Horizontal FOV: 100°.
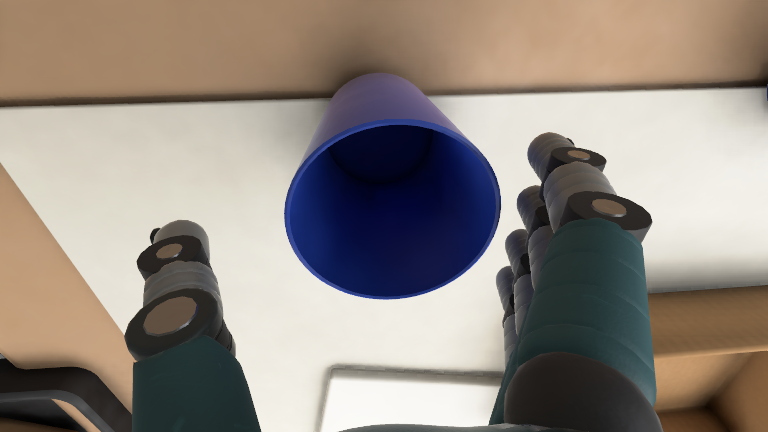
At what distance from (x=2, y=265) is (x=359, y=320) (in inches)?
11.85

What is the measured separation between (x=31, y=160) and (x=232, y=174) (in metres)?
0.126

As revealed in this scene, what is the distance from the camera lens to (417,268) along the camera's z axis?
161 millimetres

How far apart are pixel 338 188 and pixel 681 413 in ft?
1.811

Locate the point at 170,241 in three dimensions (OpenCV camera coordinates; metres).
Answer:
(-0.079, 0.009, 0.121)

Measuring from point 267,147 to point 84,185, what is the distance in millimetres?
132

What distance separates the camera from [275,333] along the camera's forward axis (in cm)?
32.6

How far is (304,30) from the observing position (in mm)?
190

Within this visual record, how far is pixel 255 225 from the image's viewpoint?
25.4cm

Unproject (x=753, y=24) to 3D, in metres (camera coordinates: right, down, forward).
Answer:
(0.232, -0.120, 0.205)

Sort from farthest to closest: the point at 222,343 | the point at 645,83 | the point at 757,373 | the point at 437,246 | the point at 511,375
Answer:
the point at 757,373
the point at 645,83
the point at 437,246
the point at 222,343
the point at 511,375

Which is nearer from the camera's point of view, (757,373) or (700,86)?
(700,86)

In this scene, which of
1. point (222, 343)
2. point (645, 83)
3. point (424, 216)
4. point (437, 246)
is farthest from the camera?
point (645, 83)

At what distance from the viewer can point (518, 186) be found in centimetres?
25.0

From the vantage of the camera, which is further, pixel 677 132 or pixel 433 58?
pixel 677 132

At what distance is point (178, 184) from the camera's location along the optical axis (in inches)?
9.06

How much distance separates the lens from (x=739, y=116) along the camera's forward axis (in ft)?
0.757

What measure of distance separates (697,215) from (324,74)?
12.88 inches

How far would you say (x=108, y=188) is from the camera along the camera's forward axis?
8.99 inches

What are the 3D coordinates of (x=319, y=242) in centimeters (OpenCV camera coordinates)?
(-3.0, 1.2, 15.2)

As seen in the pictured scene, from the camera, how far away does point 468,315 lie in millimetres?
331

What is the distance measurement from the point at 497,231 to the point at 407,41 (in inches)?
6.42
